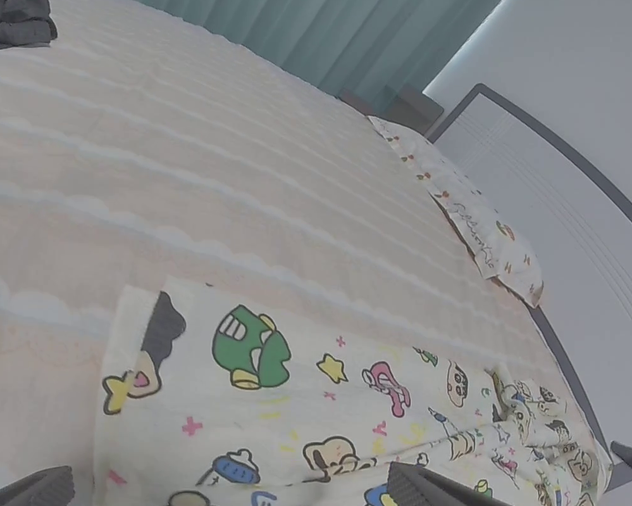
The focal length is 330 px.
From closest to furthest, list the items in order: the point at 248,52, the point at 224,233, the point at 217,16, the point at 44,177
the point at 44,177
the point at 224,233
the point at 248,52
the point at 217,16

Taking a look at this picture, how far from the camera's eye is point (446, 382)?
0.29m

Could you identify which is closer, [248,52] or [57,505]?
[57,505]

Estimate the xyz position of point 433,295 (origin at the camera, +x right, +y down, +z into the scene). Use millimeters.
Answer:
(151, 51, 424)

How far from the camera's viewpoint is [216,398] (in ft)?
0.45

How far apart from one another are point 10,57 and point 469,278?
76.3 cm

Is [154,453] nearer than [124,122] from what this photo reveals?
Yes

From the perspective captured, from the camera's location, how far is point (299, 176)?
15.91 inches

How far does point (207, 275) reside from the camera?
19.2cm

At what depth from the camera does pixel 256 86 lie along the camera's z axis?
26.18 inches

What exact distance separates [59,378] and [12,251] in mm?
73

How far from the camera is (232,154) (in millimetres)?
336

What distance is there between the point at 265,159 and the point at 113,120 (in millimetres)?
173

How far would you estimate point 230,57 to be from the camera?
2.579 feet

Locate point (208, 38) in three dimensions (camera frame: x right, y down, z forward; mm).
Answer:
(-277, -642, 863)

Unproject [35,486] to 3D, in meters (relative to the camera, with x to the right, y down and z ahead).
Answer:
(-0.067, 0.057, 0.048)

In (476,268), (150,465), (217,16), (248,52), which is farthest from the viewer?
(217,16)

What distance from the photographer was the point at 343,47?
1467 millimetres

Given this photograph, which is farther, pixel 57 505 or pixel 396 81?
pixel 396 81

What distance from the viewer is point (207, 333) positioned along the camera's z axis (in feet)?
0.50

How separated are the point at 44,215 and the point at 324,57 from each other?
1.61 metres

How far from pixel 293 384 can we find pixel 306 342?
0.115 ft

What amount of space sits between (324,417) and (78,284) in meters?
0.14
